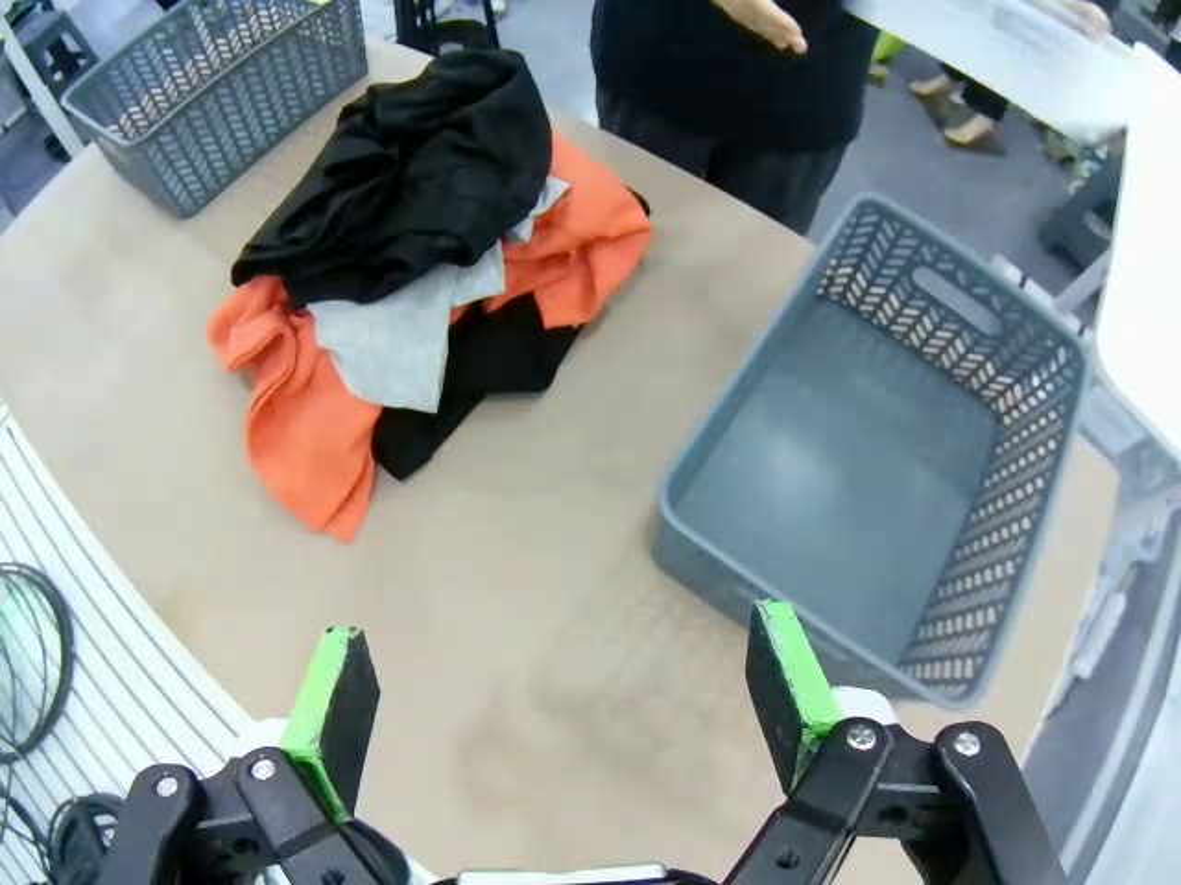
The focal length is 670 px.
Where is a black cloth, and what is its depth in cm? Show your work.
Position in the image: (502, 351)
Endpoints: (402, 478), (537, 310)
Apparent size = √((537 − 402)² + (478 − 310)²) = 216 px
True size ≈ 15.9 cm
Distance from the camera = focal length × true size ÷ apparent size = 670 × 15.9 ÷ 216 = 49.3 cm
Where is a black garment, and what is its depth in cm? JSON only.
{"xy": [432, 165], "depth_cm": 40.5}
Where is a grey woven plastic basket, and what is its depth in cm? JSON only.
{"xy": [211, 87], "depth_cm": 48.2}
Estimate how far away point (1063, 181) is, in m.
1.913
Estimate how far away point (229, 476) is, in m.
0.474
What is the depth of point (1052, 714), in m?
1.239
